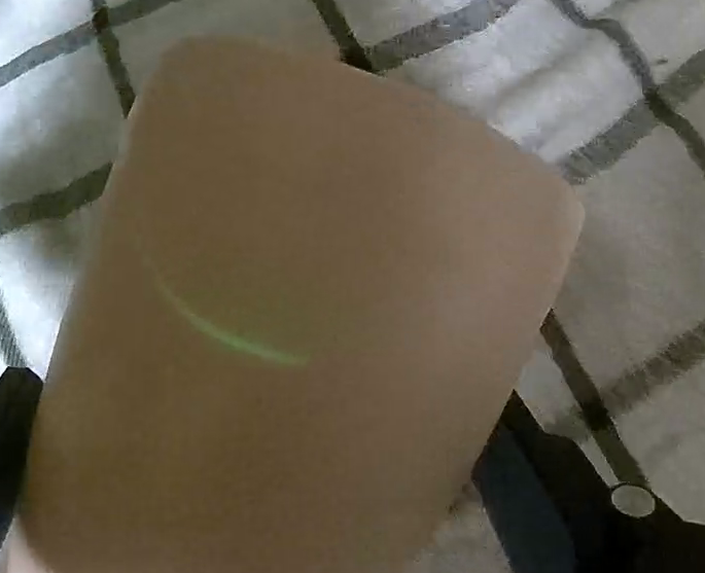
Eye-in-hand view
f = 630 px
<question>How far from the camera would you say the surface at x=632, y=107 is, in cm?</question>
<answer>About 14.6 cm.</answer>
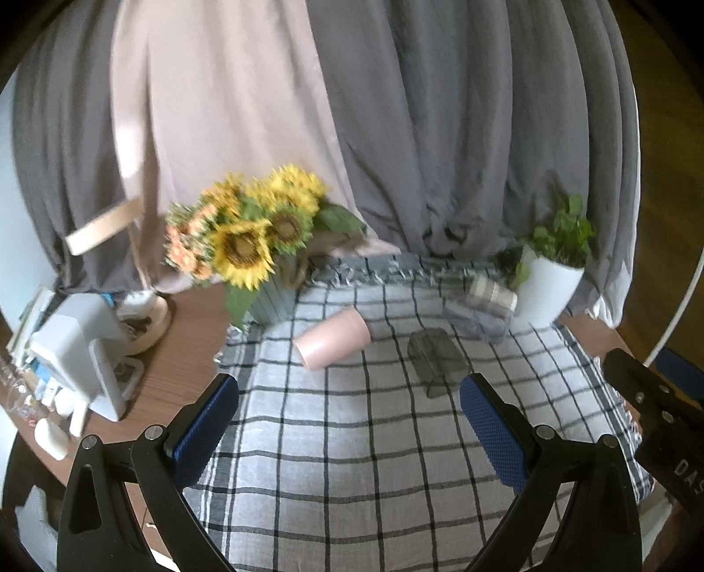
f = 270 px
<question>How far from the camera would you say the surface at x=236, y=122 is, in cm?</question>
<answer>About 39.6 cm.</answer>
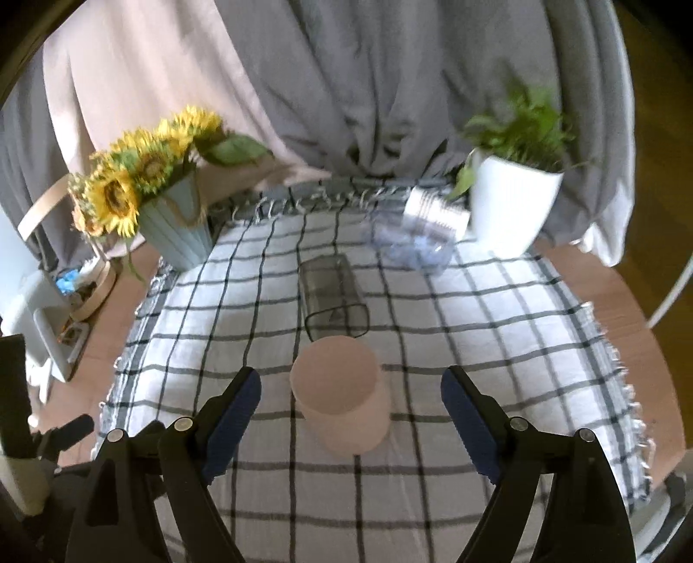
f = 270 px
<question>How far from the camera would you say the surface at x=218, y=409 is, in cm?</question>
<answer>About 7.8 cm.</answer>
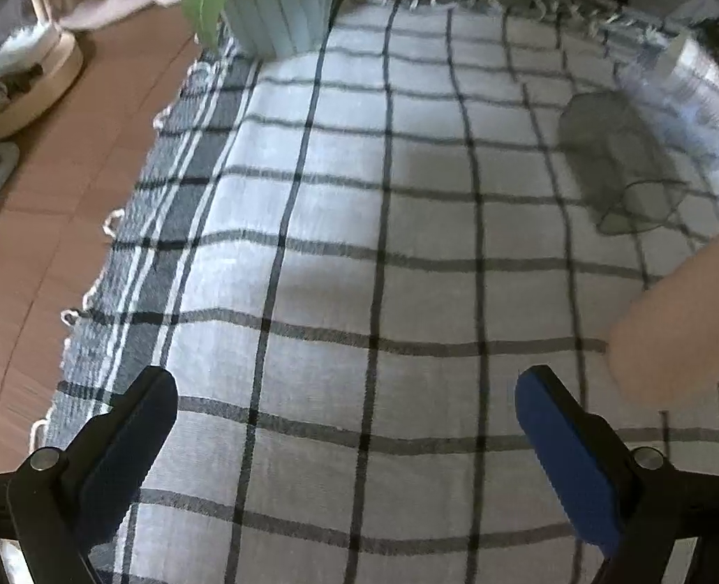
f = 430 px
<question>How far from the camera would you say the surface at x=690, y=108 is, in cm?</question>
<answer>About 29.6 cm.</answer>
